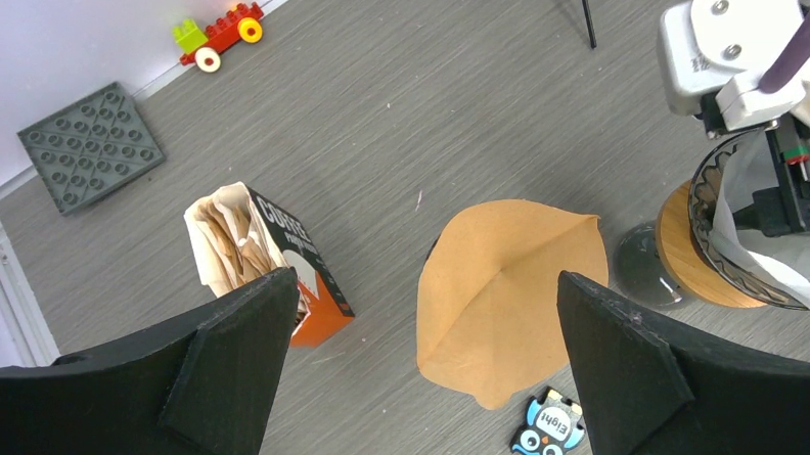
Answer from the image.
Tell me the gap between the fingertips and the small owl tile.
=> The distance separating the small owl tile from the fingertips is 327 millimetres.
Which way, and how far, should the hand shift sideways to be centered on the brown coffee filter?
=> Centering the tool tip on the brown coffee filter calls for a sideways translation of 47 millimetres right.
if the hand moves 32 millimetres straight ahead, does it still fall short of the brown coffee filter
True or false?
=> True.
